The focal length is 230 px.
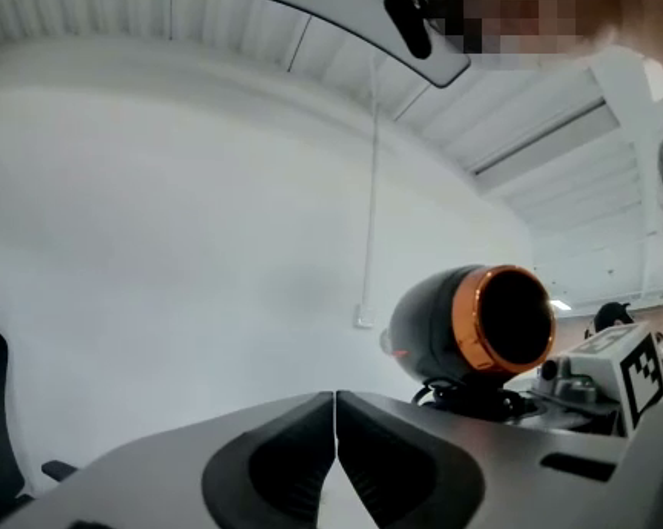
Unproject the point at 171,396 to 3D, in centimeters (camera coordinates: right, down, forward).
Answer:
(-48.3, 38.3, 54.6)

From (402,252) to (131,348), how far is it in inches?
43.14

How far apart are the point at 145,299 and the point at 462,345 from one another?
2.629 feet

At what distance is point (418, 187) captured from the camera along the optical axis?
1.210m

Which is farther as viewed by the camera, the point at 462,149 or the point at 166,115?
the point at 462,149

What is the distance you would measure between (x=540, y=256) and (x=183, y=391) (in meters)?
3.577

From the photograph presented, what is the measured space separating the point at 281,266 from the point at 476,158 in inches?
61.03

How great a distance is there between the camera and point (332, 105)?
110.9cm

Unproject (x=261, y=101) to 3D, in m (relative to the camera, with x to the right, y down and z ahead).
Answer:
(-0.319, -0.752, 0.940)

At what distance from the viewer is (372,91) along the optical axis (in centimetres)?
113.6

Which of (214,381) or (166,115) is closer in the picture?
(214,381)

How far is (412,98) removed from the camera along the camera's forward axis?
44.86 inches

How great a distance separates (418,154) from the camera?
129.7cm

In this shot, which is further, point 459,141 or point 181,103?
point 459,141

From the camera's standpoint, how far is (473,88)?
981 millimetres

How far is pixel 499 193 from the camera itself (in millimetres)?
1514

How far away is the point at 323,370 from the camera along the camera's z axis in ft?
2.470

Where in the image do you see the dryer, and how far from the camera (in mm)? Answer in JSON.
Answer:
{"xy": [468, 325], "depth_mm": 99}
